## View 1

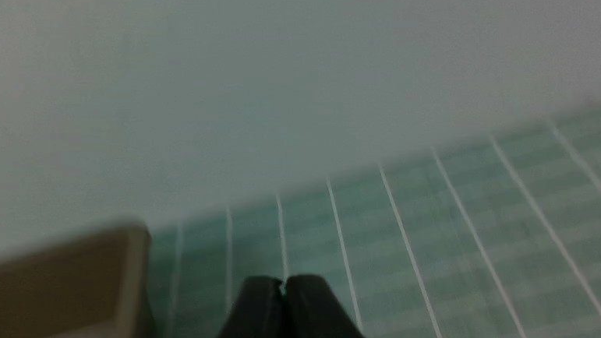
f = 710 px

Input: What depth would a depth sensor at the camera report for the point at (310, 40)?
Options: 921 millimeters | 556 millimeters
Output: 556 millimeters
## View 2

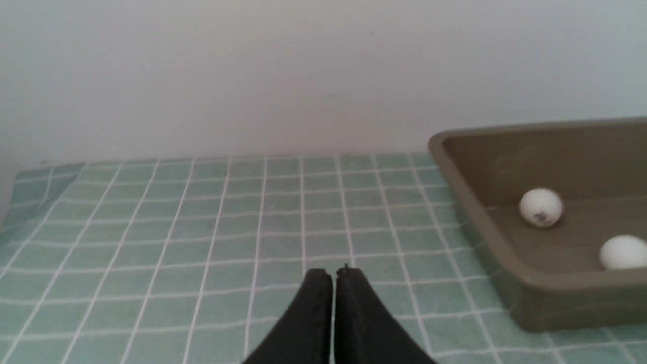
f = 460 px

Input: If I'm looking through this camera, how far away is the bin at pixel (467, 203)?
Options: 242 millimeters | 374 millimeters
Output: 374 millimeters
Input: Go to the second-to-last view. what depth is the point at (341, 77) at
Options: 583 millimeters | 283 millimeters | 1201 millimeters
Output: 583 millimeters
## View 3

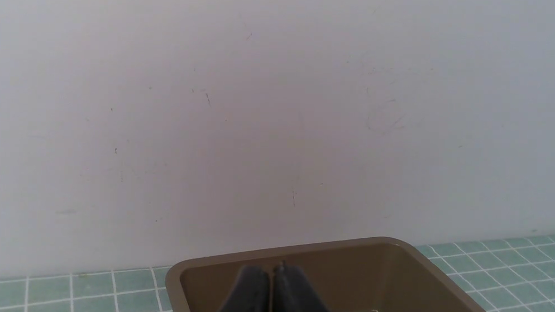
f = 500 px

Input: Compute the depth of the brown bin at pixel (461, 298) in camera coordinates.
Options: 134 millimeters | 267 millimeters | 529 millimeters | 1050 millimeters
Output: 529 millimeters
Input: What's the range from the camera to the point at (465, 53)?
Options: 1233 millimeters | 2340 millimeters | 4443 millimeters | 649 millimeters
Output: 649 millimeters
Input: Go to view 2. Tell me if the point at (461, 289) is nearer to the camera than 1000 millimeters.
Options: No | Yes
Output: Yes
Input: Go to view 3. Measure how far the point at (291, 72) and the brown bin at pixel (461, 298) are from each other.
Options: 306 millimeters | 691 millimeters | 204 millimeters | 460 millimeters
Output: 306 millimeters
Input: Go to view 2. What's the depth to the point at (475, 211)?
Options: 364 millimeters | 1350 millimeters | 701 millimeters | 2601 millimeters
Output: 364 millimeters
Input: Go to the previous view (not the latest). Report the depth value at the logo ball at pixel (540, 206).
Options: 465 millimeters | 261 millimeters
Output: 465 millimeters
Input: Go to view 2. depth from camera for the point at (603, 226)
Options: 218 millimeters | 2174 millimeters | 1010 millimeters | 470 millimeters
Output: 470 millimeters
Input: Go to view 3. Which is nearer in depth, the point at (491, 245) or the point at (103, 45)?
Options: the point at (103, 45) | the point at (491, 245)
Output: the point at (103, 45)
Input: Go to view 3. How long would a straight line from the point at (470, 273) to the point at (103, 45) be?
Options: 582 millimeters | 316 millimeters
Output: 582 millimeters
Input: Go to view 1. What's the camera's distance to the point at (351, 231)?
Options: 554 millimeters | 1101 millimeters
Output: 554 millimeters
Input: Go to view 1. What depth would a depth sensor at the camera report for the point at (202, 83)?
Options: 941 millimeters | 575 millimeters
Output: 575 millimeters
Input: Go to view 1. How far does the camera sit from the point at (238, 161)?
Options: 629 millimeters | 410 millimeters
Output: 629 millimeters
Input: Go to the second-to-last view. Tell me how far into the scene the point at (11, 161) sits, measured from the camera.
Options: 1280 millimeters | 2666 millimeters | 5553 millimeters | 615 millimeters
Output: 615 millimeters
